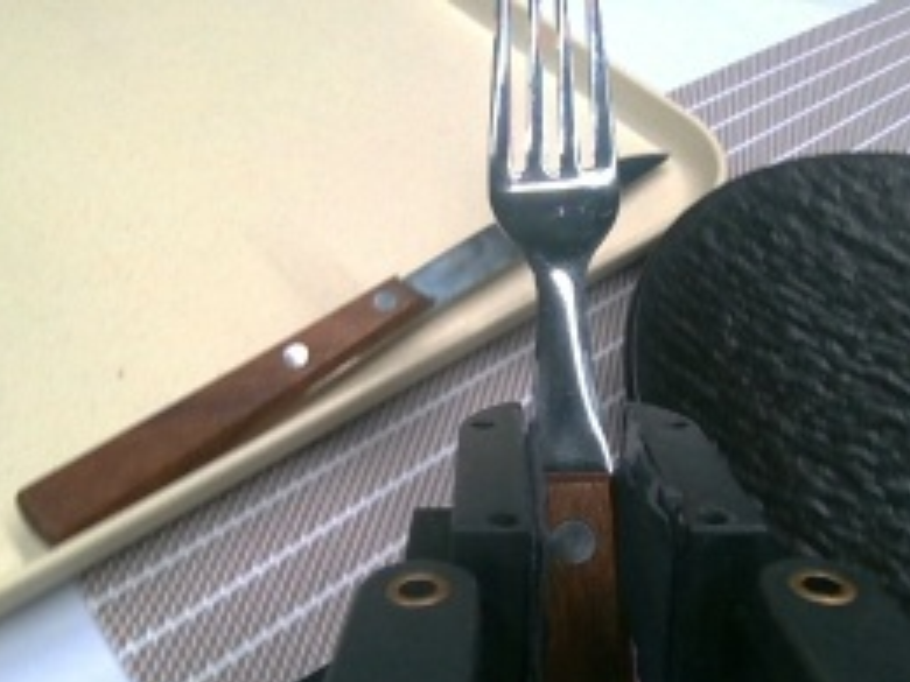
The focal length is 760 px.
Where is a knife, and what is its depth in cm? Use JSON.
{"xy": [253, 396], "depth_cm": 16.5}
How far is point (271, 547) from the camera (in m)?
0.160
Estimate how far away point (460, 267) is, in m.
0.203
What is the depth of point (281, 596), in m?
0.154
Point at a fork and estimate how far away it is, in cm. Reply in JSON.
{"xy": [554, 194], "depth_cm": 12.4}
